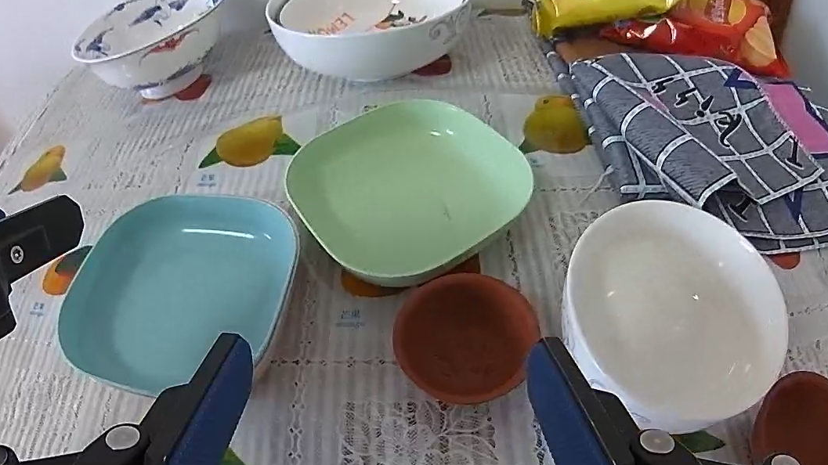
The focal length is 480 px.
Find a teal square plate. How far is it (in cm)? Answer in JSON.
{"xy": [182, 270], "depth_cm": 29.6}
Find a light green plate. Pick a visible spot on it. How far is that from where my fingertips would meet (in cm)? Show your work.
Where the fingertips would meet: pixel (394, 352), depth ≈ 12.9 cm
Light green plate: pixel (413, 185), depth ≈ 33.9 cm
Forward = object depth - fingertip depth = 33.9 - 12.9 = 21.0 cm
Right of the fingertips ≈ 1.5 cm
Down from the fingertips ≈ -6.1 cm
Straight-line distance = √(forward² + right² + down²) = √(21.0² + 1.5² + (-6.1)²) = 21.9 cm
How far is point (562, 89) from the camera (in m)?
0.41
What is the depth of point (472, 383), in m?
0.23
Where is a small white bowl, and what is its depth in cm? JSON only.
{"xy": [365, 12], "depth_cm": 49.5}
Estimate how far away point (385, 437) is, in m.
0.23
